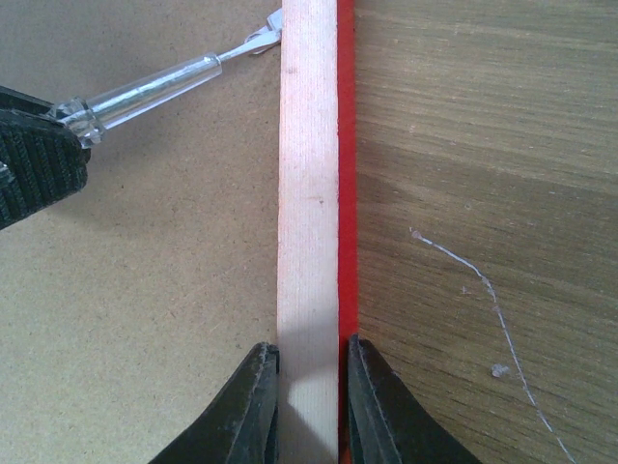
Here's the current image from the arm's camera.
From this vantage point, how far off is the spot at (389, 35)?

roughly 11.2 centimeters

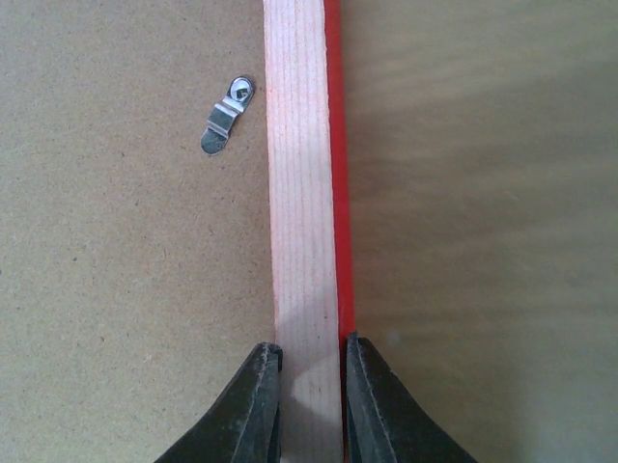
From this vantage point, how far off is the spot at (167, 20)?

roughly 12.4 centimeters

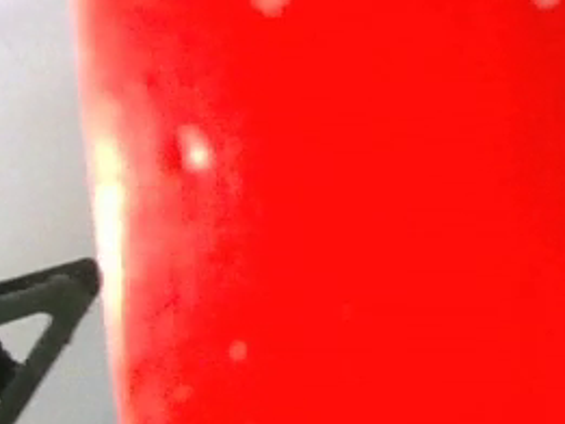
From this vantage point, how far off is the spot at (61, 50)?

roughly 75.1 centimeters

